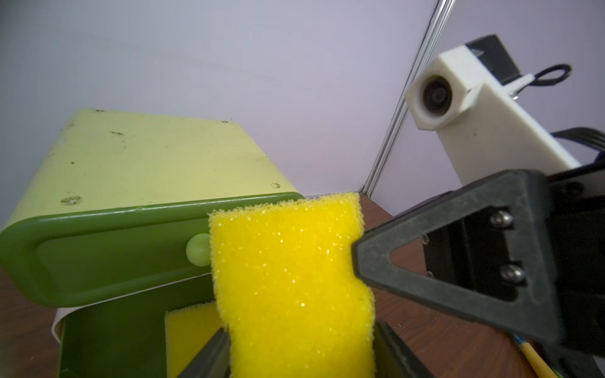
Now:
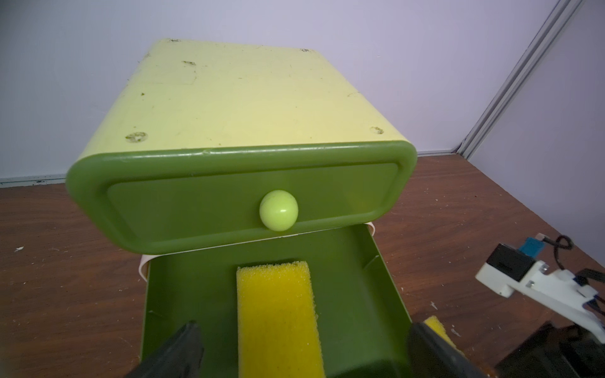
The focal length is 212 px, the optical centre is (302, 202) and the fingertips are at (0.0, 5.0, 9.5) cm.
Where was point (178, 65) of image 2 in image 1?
[106, 135]
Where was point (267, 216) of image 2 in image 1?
[193, 255]
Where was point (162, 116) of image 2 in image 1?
[94, 182]
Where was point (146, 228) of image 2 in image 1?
[71, 279]
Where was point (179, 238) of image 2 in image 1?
[104, 286]
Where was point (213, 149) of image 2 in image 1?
[145, 206]
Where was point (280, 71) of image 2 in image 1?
[202, 140]
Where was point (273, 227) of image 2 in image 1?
[199, 264]
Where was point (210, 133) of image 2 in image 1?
[141, 194]
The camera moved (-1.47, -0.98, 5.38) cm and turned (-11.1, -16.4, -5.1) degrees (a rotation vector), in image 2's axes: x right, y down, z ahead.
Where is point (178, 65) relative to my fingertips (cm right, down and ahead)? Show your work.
In image 1: (106, 135)
Lens distortion: small, but non-square pixels can throw off triangulation
Estimated depth ≈ 18.3 cm
Right of the camera ≈ -10.7 cm
Down from the camera ≈ -11.2 cm
Offset = (right, down, depth) − fingertips = (-10.7, -11.2, 18.3) − (0.0, 5.0, 9.5) = (-10.7, -16.2, 8.8) cm
Would closing now pinch that exact spot? no
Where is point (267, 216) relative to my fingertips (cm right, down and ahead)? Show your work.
In image 1: (193, 255)
Lens distortion: small, but non-square pixels can throw off triangulation
Estimated depth ≈ 12.8 cm
Right of the camera = (x − centre x) × depth / focal length = (267 − 302) × 12.8 / 212 = -2.1 cm
Down from the camera = (y − centre y) × depth / focal length = (216 − 202) × 12.8 / 212 = 0.8 cm
Offset = (right, down, depth) − fingertips = (-2.1, 0.8, 12.8) − (0.0, 5.0, 9.5) = (-2.1, -4.2, 3.3) cm
Would closing now pinch that exact spot? no
